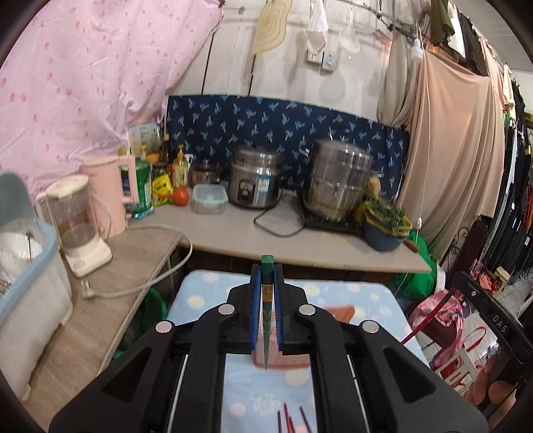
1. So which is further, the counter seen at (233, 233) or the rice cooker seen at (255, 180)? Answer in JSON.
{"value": "rice cooker"}
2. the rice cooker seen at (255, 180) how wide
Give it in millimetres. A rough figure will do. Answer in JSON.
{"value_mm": 233}
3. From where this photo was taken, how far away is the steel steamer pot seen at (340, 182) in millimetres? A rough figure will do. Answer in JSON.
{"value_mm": 765}
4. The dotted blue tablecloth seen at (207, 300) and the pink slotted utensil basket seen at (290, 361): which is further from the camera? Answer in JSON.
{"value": "dotted blue tablecloth"}
